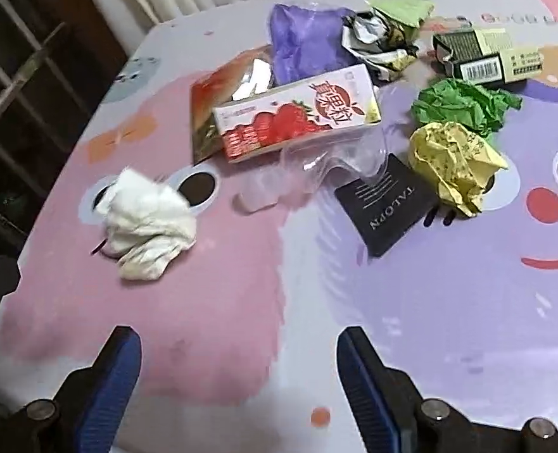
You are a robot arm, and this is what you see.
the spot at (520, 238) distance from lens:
24.8 cm
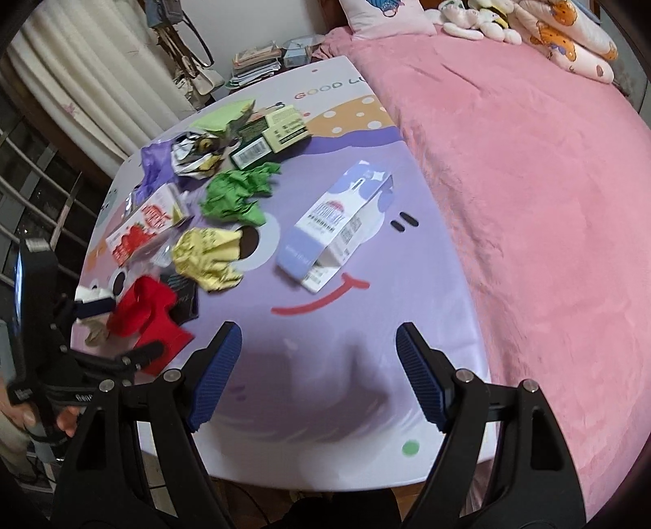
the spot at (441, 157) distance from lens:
39.8 cm
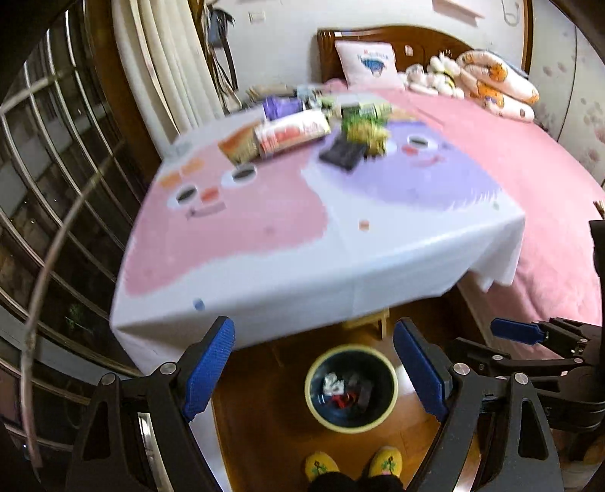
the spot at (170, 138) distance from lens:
71.1 cm
